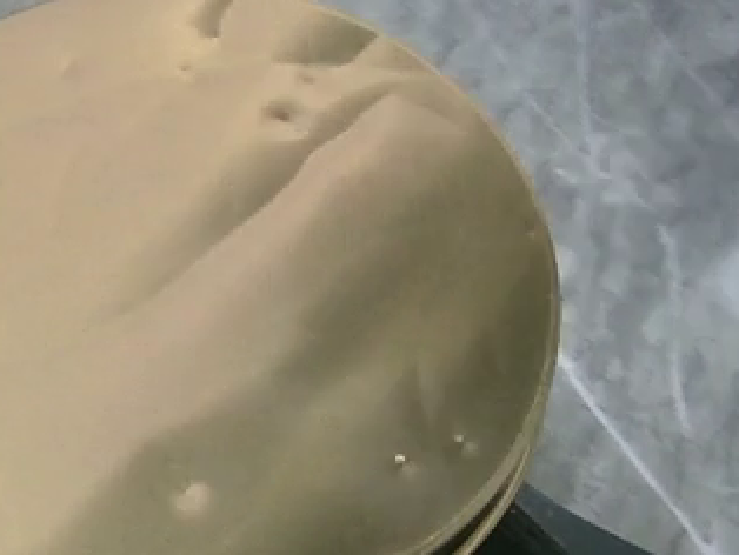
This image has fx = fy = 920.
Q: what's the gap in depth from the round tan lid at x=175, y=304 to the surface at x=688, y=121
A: 5.1in.
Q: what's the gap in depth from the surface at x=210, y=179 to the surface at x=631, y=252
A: 3.8in.
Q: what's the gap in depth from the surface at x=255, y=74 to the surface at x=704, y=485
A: 2.5in.
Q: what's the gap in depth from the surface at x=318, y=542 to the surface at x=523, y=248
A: 0.8in.
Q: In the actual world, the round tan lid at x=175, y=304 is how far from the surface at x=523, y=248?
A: 1.5in.
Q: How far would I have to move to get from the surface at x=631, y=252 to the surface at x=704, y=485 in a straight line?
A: 1.9in.
